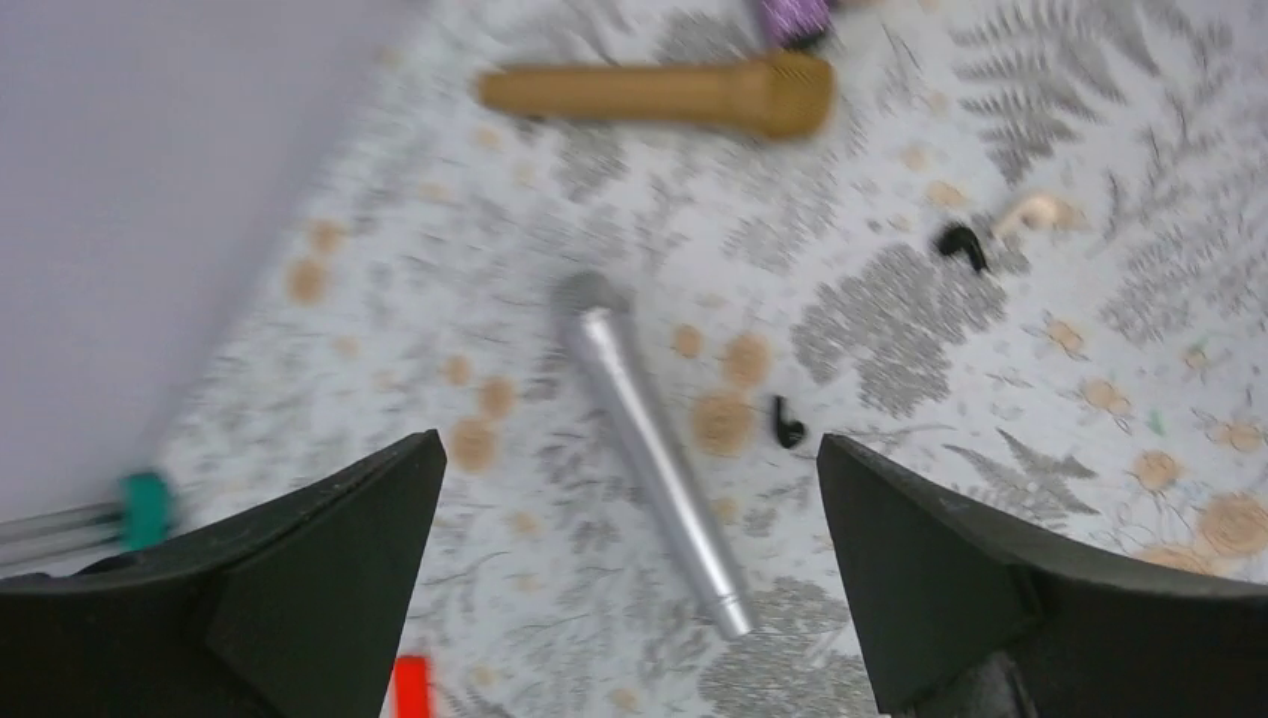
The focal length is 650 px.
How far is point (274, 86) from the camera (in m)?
0.451
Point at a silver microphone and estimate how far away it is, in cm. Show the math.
Pixel: (592, 310)
Edge pixels: (575, 274), (726, 638)
Span in the image = sqrt((726 - 575)^2 + (638 - 274)^2) = 394 px
Real span: about 22.9 cm
Distance = focal length * real span / span in the image = 650 * 22.9 / 394 = 37.8 cm
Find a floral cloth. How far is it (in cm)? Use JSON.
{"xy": [1050, 380], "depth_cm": 33.2}
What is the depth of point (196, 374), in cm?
56.3
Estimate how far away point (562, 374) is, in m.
0.433
